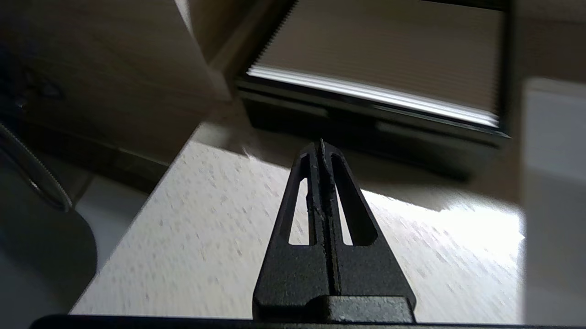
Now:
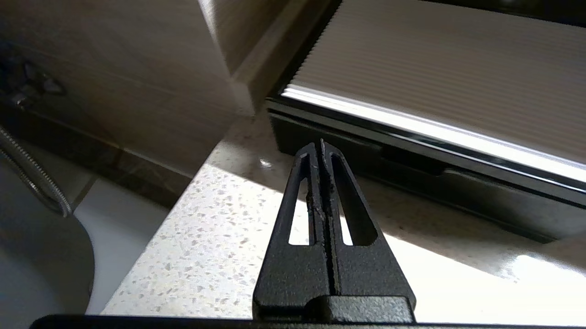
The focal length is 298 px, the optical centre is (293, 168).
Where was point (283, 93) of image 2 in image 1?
[248, 72]
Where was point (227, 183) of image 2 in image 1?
[209, 155]
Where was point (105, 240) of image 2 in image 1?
[105, 230]
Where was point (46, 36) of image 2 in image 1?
[46, 42]
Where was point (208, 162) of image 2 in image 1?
[192, 140]
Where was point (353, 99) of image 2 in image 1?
[304, 74]
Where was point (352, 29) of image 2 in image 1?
[306, 20]
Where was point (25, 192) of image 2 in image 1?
[27, 190]
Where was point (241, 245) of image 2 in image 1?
[221, 202]
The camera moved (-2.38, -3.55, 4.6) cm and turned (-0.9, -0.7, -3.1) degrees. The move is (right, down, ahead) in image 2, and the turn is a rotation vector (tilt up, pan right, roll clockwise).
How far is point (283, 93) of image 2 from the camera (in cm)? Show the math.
Same point in image 1: (248, 72)
Lens distortion: small
With the camera's turn undone = (248, 72) rotated by (0.9, 0.7, 3.1) degrees = (257, 65)
Shift in y = 65 - 93 = -28 px
Pixels from centre = 65 - 168 = -103 px
Depth = (focal length × move down - pixels from centre × move ahead) / shift = (298 × (-3.55) - (-103) × 4.6) / (-28) = (-1057.9 - (-473.8)) / (-28) = -584.1 / (-28) = 20.9 cm
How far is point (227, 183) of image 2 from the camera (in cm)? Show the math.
Same point in image 1: (209, 155)
Lens distortion: small
With the camera's turn undone = (209, 155) rotated by (0.9, 0.7, 3.1) degrees = (214, 146)
Shift in y = 146 - 183 = -37 px
Pixels from centre = 146 - 168 = -22 px
Depth = (focal length × move down - pixels from centre × move ahead) / shift = (298 × (-3.55) - (-22) × 4.6) / (-37) = (-1057.9 - (-101.2)) / (-37) = -956.7 / (-37) = 25.9 cm
